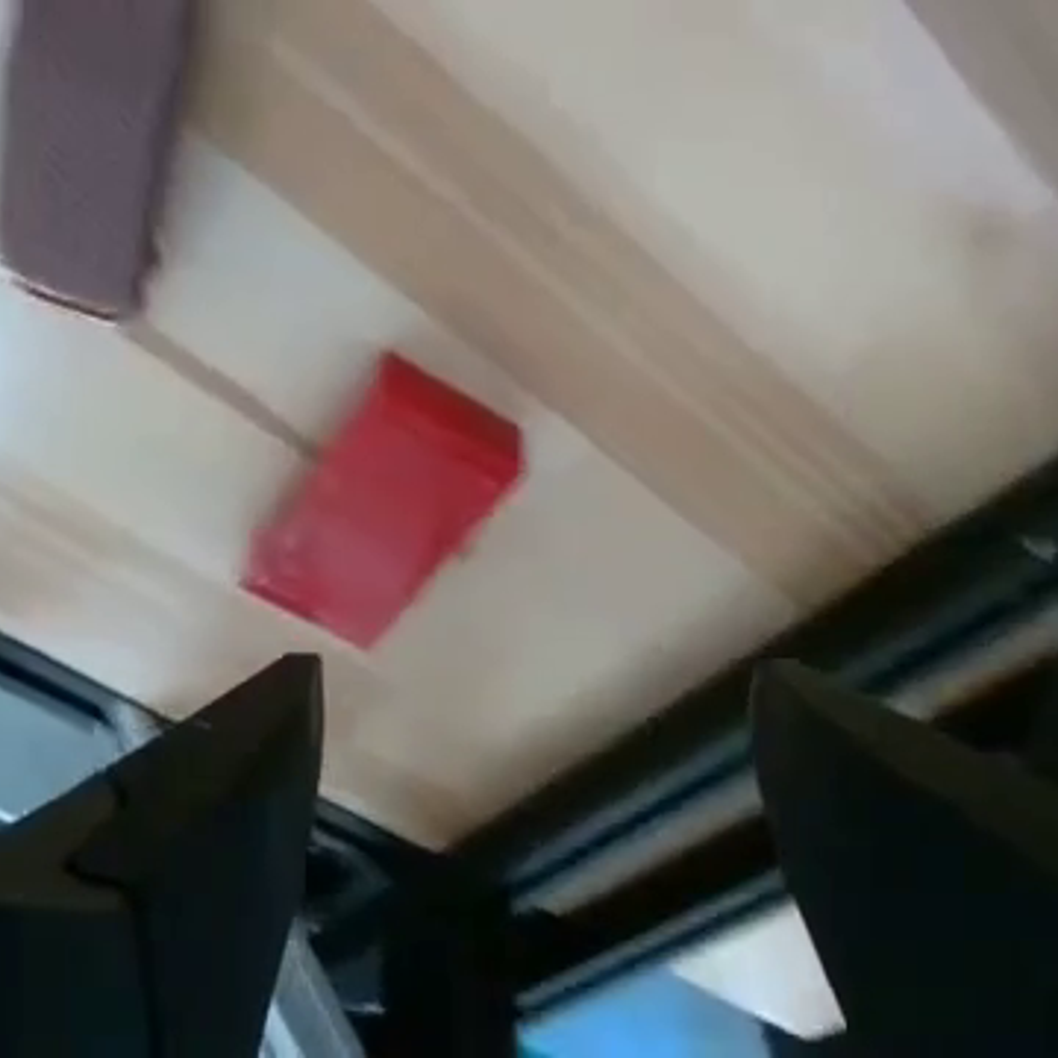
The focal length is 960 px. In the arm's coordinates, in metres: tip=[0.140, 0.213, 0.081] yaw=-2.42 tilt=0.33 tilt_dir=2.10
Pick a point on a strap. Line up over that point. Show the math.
Strap: at (95, 148)
Where the gripper would land: (539, 321)
Error right in the image ≈ -0.070 m
Error up in the image ≈ 0.038 m
Image right, in the arm's axes = (cos(yaw), sin(yaw)) = (cos(-2.42), sin(-2.42)) = (-0.751, -0.661)
Image up, in the arm's axes = (-sin(yaw), cos(yaw)) = (0.661, -0.751)
Move = error right * image right + error up * image up = -0.070 * (-0.751, -0.661) + 0.038 * (0.661, -0.751) = (0.078, 0.018) m
New position = tip + move = (0.140, 0.213) + (0.078, 0.018) = (0.218, 0.231) m
Length of the move = sqrt(0.078^2 + 0.018^2) = 0.080 m
Lined up before the move (within 0.02 m)? 0.080 >= 0.02, so no
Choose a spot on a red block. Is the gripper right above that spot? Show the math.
Red block: at (383, 542)
Where the gripper would land: (539, 321)
Error right in the image ≈ -0.031 m
Error up in the image ≈ -0.044 m
Image right, in the arm's axes = (cos(yaw), sin(yaw)) = (cos(-2.42), sin(-2.42)) = (-0.751, -0.661)
Image up, in the arm's axes = (-sin(yaw), cos(yaw)) = (0.661, -0.751)
Move = error right * image right + error up * image up = -0.031 * (-0.751, -0.661) + (-0.044) * (0.661, -0.751) = (-0.006, 0.054) m
New position = tip + move = (0.140, 0.213) + (-0.006, 0.054) = (0.134, 0.267) m
Length of the move = sqrt((-0.006)^2 + 0.054^2) = 0.054 m
Lined up (within 0.02 m)? 0.054 >= 0.02, so no
